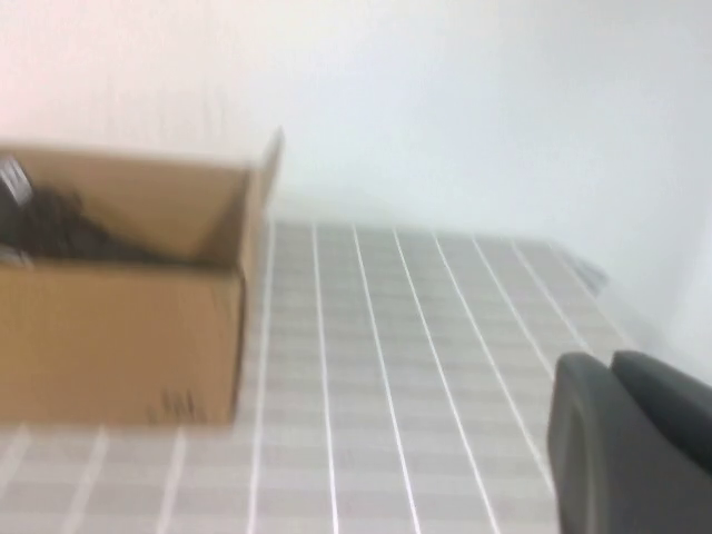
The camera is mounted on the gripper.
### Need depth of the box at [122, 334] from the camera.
40.2 centimeters

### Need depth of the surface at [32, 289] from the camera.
38.3 centimeters

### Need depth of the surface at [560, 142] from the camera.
68.1 centimeters

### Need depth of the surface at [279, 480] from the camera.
41.6 centimeters

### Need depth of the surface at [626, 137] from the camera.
68.0 centimeters

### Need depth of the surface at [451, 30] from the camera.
62.1 centimeters

